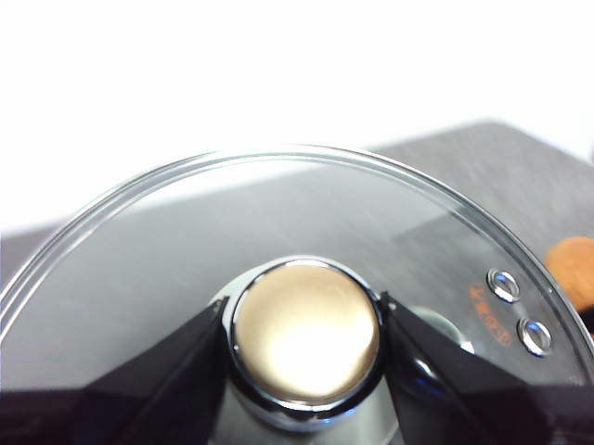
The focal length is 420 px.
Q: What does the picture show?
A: A close-up of a clear glass lid with a shiny round knob, with dark gripper fingers at the bottom and a dark grey surface behind.
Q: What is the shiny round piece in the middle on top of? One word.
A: Lid
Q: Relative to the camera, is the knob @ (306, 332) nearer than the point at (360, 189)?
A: Yes.
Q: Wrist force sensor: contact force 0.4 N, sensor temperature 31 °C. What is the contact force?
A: The contact force is 0.4 N.
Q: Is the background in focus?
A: No, the background is blurry.
